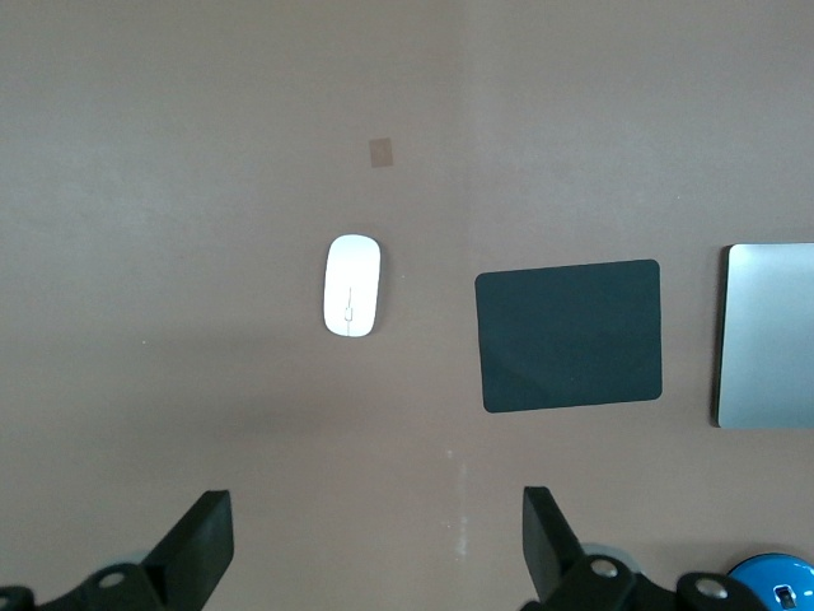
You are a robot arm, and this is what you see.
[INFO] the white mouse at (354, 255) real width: 6 cm
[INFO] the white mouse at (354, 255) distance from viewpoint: 54 cm
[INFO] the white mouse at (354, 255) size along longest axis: 11 cm
